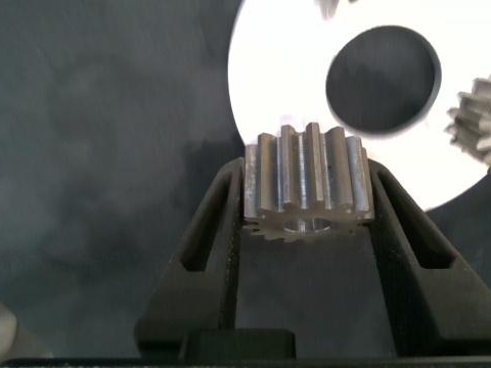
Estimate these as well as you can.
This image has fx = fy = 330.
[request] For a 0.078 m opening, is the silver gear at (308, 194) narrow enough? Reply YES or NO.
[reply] YES
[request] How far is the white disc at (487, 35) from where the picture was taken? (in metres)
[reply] 0.139 m
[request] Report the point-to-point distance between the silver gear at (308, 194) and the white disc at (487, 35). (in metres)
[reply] 0.113 m
